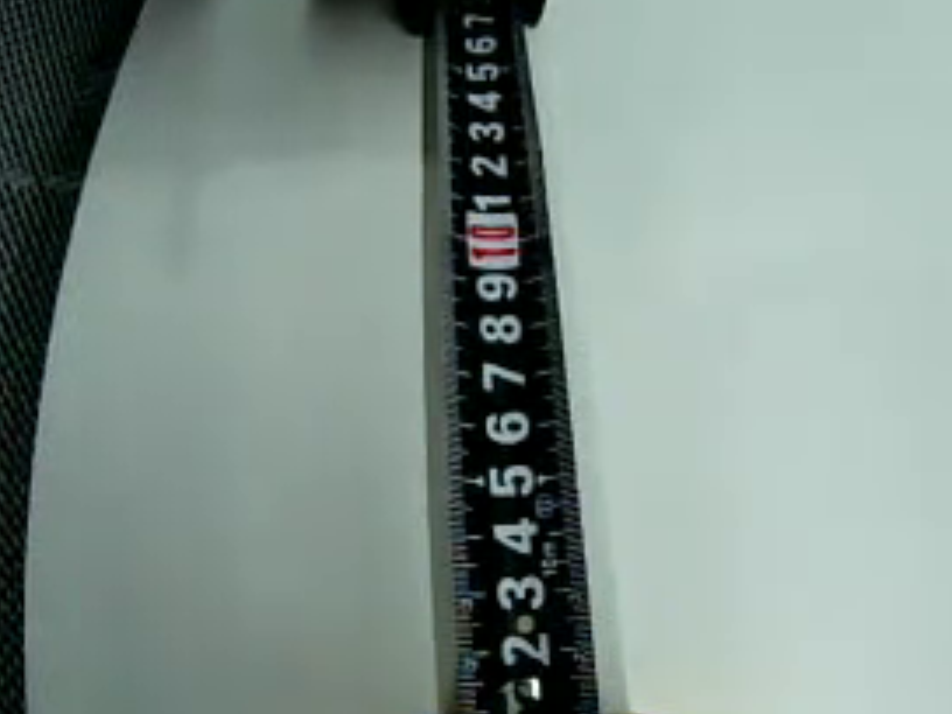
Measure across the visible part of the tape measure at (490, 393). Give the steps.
Actual size ≈ 2.0 cm
Edge pixels: (444, 396), (563, 389)
Size in pixels = sqrt((563 - 444)^2 + (396 - 389)^2) = 119 px
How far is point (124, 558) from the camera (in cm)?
13.3
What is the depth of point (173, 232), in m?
0.162
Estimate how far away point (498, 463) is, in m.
0.121
